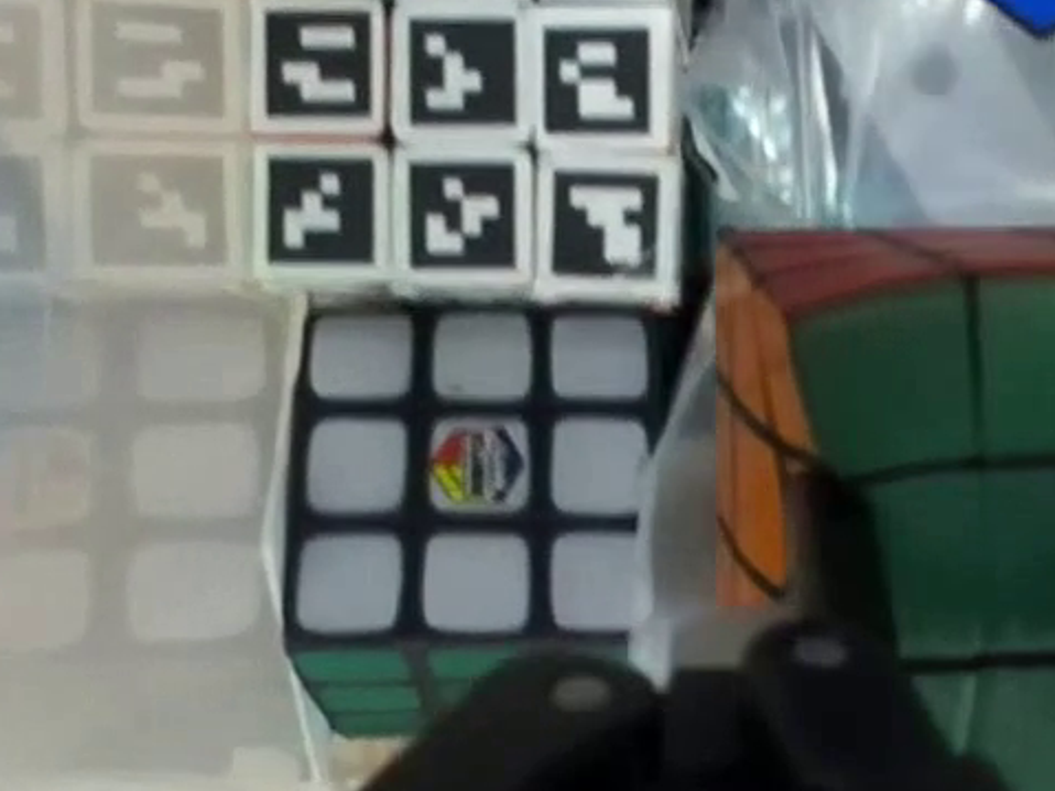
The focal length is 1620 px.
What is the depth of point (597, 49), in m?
0.212
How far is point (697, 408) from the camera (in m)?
0.228
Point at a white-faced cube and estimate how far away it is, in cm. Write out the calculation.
Pixel: (608, 197)
Endpoints: (605, 303), (612, 156)
Size in pixels = sqrt((612 - 605)**2 + (303 - 156)**2) = 147 px
Actual size ~ 2.0 cm
Depth = focal length * actual size / size in pixels = 1620 * 2.0 / 147 = 22.0 cm
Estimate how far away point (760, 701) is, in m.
0.120
